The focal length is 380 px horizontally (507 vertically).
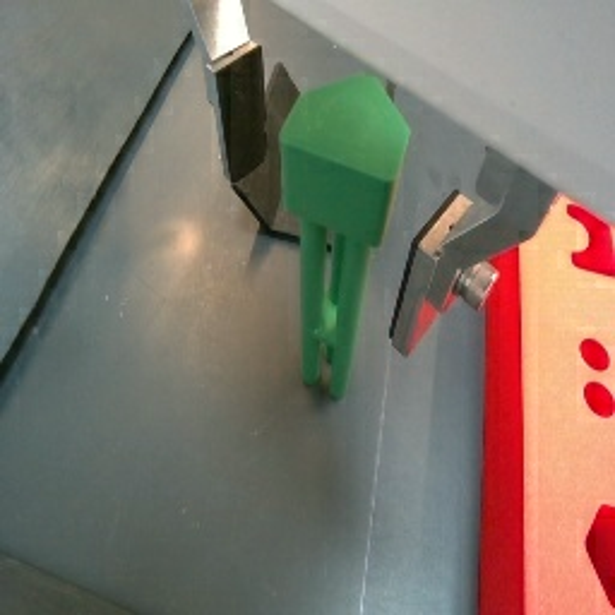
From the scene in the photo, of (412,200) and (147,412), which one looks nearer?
(147,412)

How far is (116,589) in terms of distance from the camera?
20.1 centimetres

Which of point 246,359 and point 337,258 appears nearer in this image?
point 337,258

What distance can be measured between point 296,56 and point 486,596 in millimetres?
388

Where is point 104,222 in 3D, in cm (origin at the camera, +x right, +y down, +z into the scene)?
(-16.1, -5.3, 30.6)

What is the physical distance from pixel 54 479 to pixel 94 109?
0.741 ft

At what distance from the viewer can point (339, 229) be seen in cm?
14.6

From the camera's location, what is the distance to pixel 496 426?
0.713 feet

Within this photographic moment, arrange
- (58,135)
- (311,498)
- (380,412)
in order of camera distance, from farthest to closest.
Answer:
(58,135)
(380,412)
(311,498)

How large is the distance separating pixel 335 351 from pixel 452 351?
9.4 cm

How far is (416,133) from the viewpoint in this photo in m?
0.350

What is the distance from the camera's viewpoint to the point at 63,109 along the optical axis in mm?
299

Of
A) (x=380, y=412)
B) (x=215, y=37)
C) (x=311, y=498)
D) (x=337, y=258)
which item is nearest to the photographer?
(x=215, y=37)

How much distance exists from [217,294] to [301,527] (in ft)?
0.444

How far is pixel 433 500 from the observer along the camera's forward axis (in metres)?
0.219

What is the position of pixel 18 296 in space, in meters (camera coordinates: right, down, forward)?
(-0.195, -0.006, 0.257)

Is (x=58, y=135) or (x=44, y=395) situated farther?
(x=58, y=135)

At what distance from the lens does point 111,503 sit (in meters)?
0.219

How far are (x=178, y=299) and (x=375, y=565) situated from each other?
0.611 ft

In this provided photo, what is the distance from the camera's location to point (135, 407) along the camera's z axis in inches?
9.56

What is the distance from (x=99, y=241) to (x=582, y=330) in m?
0.334

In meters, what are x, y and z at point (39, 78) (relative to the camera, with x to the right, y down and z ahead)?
(-0.204, -0.135, 0.290)

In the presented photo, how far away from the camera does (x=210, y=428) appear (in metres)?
0.237
